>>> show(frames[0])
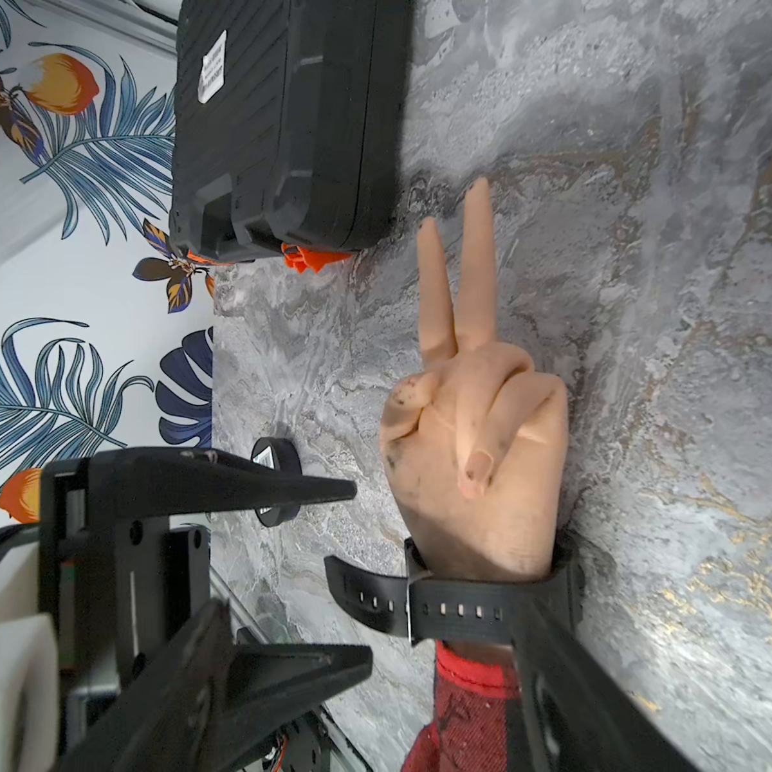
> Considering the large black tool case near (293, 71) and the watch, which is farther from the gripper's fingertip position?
the large black tool case
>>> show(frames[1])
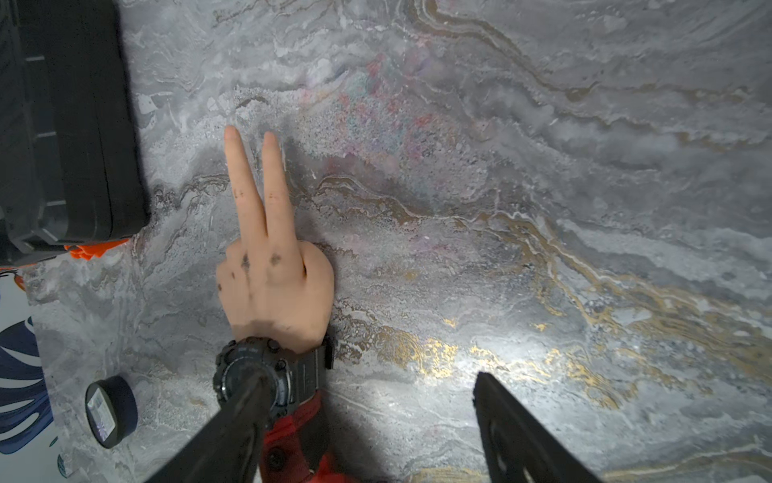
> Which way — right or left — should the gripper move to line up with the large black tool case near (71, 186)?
left
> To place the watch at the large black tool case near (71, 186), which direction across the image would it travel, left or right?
left
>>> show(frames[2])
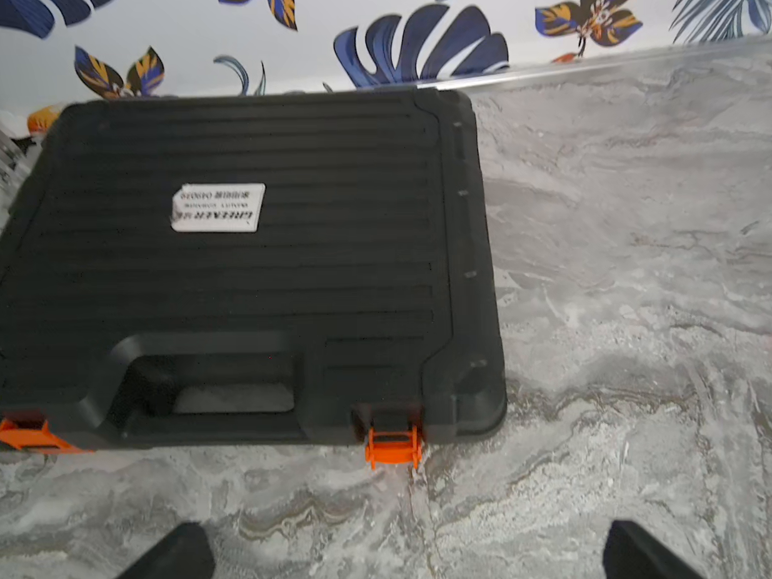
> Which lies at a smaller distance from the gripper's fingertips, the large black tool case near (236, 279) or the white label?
the large black tool case
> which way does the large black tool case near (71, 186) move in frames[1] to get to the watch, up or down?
down
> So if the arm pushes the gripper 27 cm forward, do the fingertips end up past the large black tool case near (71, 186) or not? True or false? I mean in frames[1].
true
